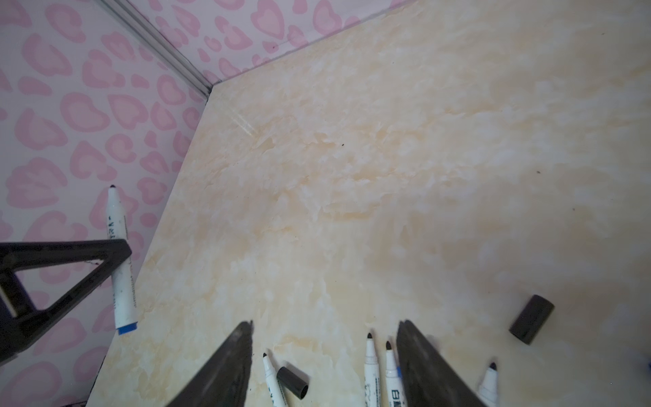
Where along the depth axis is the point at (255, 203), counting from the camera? About 0.376 metres.
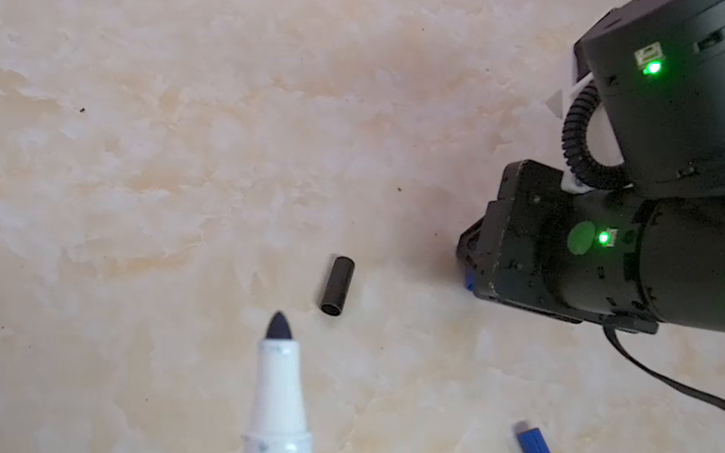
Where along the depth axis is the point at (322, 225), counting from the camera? About 0.367 metres.
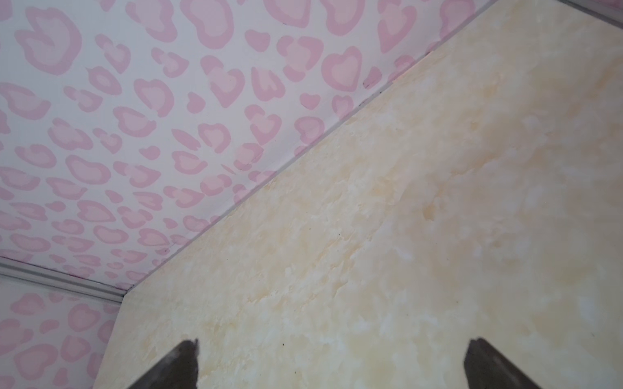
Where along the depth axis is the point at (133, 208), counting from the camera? About 0.660 metres.
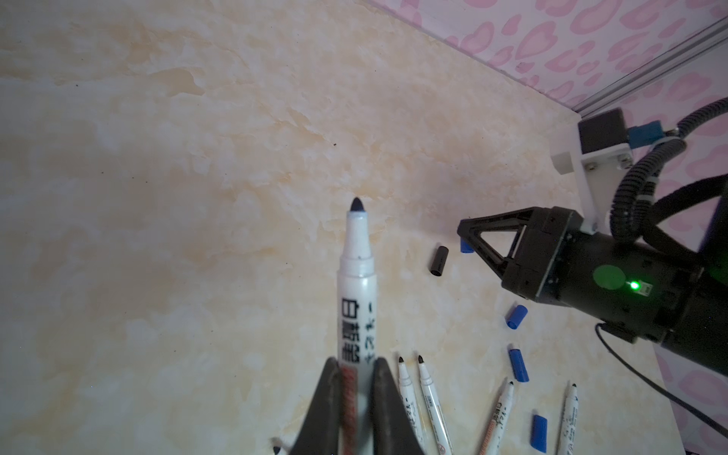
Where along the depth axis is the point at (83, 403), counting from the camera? About 0.162 metres.
